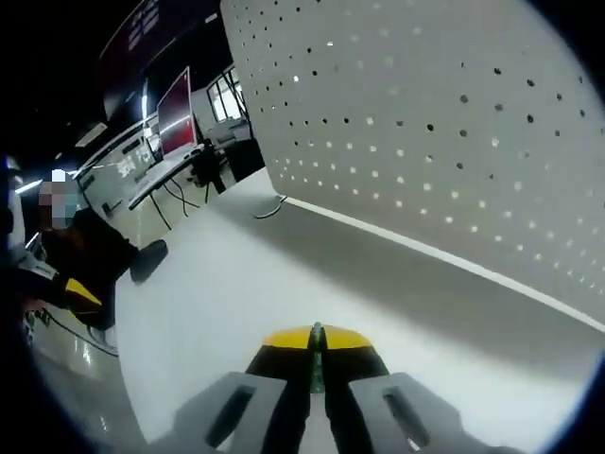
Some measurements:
Of the white perforated mounting plate located at (454,142) and the point at (337,362), the shallower in depth is the point at (337,362).
The point at (382,101) sits 12.7 cm from the camera.
Looking at the point at (428,201) and the point at (433,152), the camera sits closer to the point at (433,152).
Along the depth axis, the point at (272,351) lies beyond the point at (258,378) by 2.1 cm.
